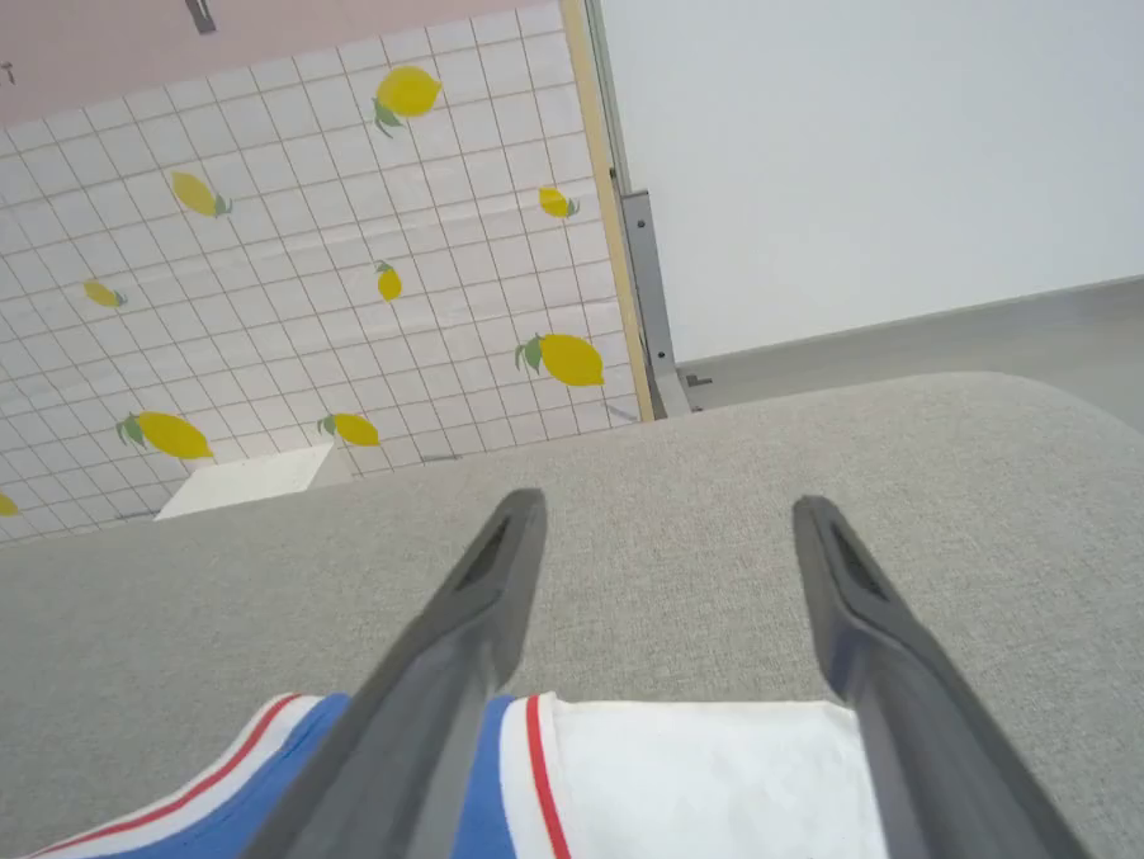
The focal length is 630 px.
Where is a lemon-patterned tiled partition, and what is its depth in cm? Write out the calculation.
Position in the image: (154, 292)
Edges: (170, 85), (241, 456)
Size in the image = √((241 - 170)² + (456 - 85)²) = 378 px
Real size ≈ 49.2 cm
Distance from the camera = focal length · real size / size in the image = 630 · 49.2 / 378 = 82.0 cm
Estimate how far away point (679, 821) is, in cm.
19.8
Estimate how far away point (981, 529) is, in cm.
29.2
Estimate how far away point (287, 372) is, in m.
0.868
